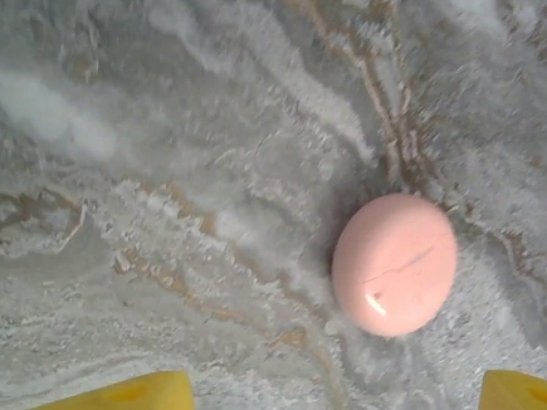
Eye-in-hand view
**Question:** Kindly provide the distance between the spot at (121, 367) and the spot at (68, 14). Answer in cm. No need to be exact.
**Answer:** About 9 centimeters

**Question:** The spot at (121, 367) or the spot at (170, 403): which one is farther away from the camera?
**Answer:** The spot at (121, 367)

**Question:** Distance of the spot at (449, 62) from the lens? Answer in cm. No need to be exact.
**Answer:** About 18 centimeters

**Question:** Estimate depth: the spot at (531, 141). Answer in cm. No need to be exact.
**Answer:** About 21 centimeters

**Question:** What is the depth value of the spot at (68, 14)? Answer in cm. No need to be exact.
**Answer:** About 12 centimeters

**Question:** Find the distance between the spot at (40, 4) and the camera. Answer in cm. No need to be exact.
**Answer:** About 12 centimeters

